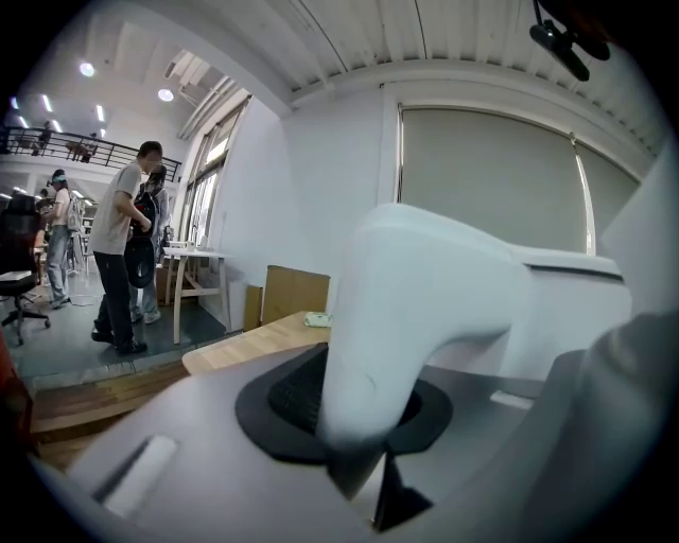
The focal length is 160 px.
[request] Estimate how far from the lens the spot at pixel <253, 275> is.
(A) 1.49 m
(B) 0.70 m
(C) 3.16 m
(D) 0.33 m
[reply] (A)
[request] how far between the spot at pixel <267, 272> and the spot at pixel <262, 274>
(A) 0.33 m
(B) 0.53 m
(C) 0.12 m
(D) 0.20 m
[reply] (C)
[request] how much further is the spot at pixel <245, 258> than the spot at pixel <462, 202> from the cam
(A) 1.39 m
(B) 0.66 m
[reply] (B)
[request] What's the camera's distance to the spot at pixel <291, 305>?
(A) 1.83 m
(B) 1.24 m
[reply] (B)
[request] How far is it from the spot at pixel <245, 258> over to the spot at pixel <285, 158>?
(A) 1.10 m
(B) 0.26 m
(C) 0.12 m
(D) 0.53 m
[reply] (A)
